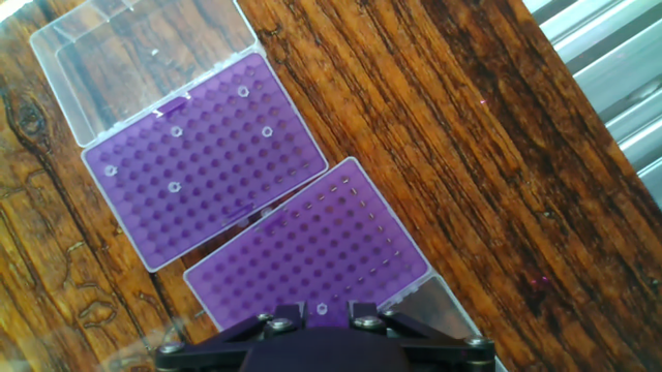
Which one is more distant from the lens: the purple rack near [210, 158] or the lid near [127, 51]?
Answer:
lid
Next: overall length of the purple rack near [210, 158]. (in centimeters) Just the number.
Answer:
12.1
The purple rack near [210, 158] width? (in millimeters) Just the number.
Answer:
79
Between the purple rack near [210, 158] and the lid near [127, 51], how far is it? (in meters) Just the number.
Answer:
0.109
